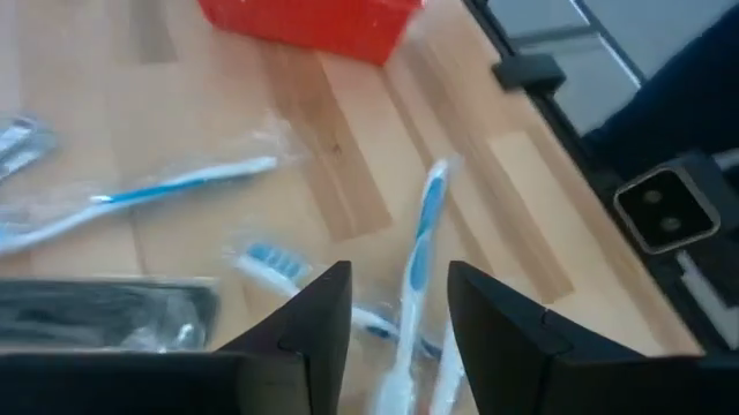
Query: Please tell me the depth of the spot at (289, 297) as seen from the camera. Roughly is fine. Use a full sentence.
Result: The depth of the spot at (289, 297) is 19 centimetres.
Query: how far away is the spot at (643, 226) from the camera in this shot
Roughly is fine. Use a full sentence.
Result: The estimated depth of the spot at (643, 226) from the camera is 23 centimetres.
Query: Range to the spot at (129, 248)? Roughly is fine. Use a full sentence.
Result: The distance between the lens and the spot at (129, 248) is 19 centimetres.
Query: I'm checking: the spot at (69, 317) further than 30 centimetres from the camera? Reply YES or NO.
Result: NO
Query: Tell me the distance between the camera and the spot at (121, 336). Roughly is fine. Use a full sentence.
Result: Along the camera's viewing axis, the spot at (121, 336) is 17 centimetres out.
